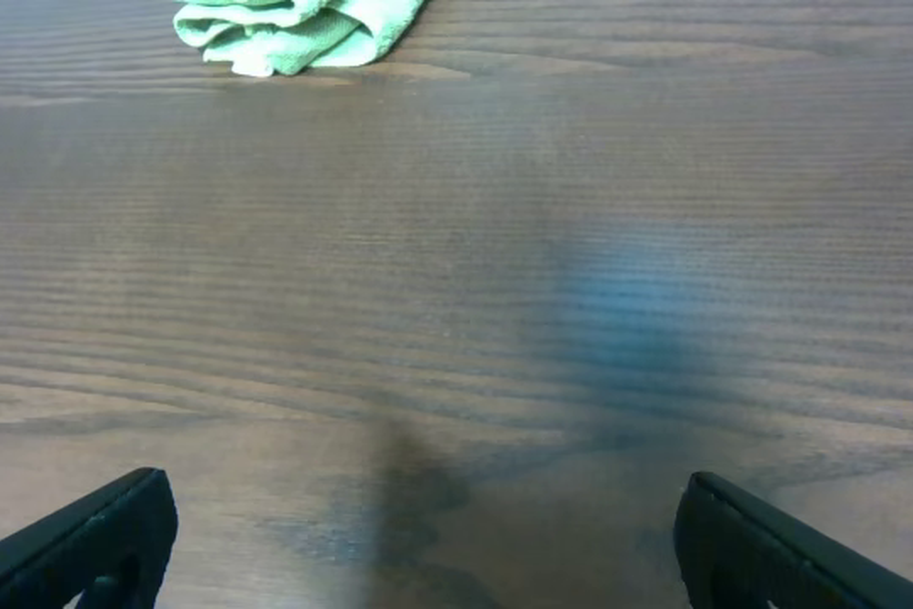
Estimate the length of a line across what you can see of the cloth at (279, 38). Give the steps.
True span ≈ 12.5 cm
Edge pixels: (180, 38), (398, 38)
Apparent span = 398 − 180 = 218 px
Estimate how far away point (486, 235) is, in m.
0.228
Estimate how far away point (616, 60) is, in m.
0.268
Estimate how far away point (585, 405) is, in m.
0.187
